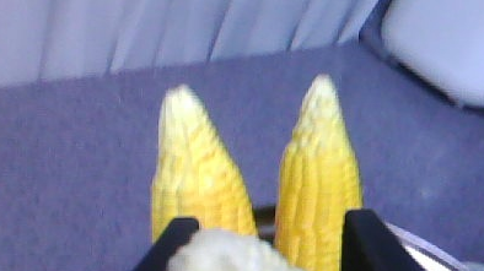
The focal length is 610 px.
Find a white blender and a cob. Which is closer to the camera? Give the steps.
White blender: at (483, 16), depth ≈ 74.8 cm
Cob: at (320, 169), depth ≈ 28.7 cm
Comparison: 28.7 < 74.8
Closer: cob
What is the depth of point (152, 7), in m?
0.61
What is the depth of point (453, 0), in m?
0.77
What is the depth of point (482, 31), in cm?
75.4
